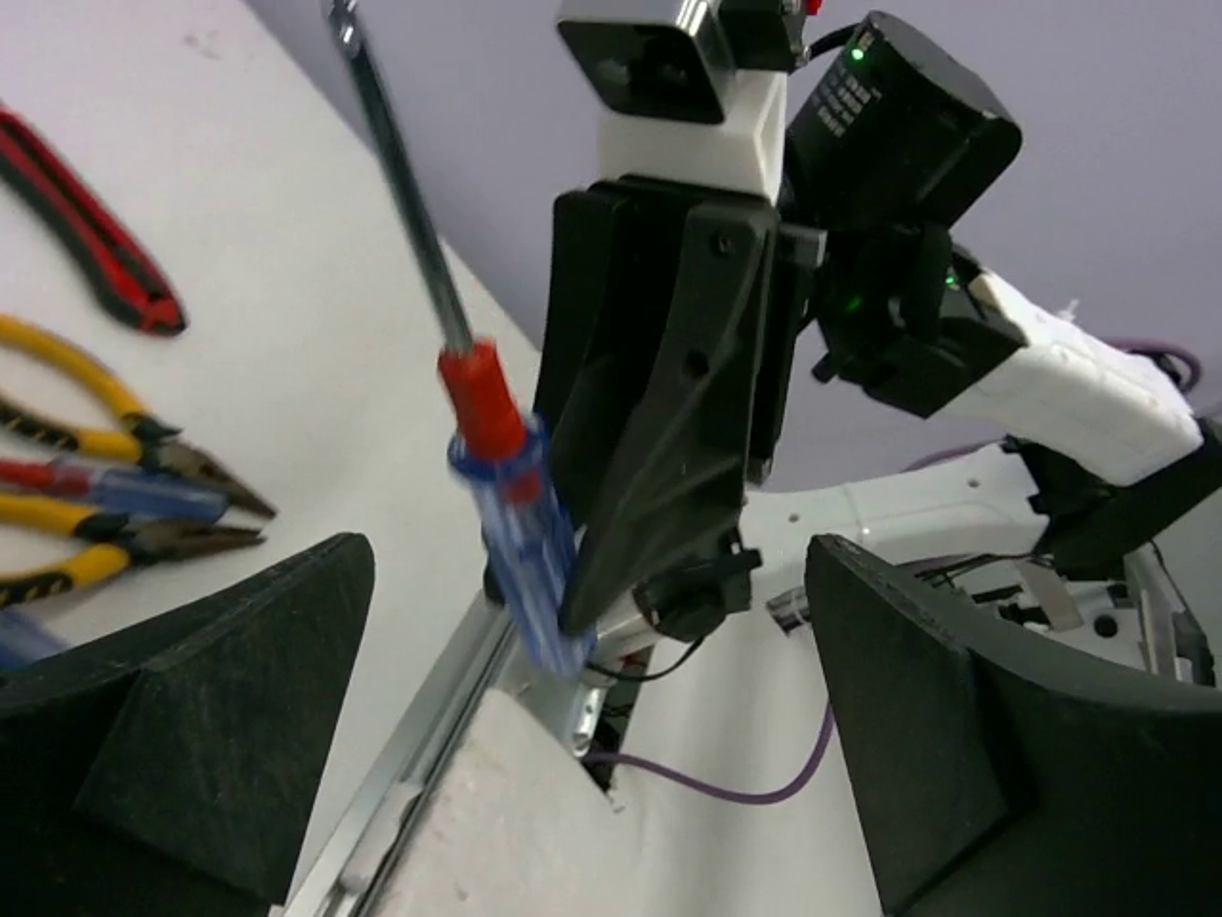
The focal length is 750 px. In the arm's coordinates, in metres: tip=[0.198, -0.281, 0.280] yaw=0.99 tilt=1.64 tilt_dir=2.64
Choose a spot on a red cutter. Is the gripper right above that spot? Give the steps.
Red cutter: at (128, 285)
Where the gripper would land: (55, 870)
Offset right in the picture ≈ -0.108 m (as if seen from straight overhead; perspective puts the point's pixel right of the landing spot)
Offset up in the picture ≈ 0.271 m
Picture right, in the arm's axes = (cos(yaw), sin(yaw)) = (cos(0.99), sin(0.99)) = (0.549, 0.836)
Picture up, in the arm's axes = (-sin(yaw), cos(yaw)) = (-0.836, 0.549)
Move = offset right × picture right + offset up × picture up = -0.108 × (0.549, 0.836) + 0.271 × (-0.836, 0.549) = (-0.286, 0.058) m
New position = tip + move = (0.198, -0.281) + (-0.286, 0.058) = (-0.088, -0.223) m
Distance to move = √((-0.286)² + 0.058²) = 0.292 m
Lined up (within 0.02 m)? 0.292 ≥ 0.02, so no
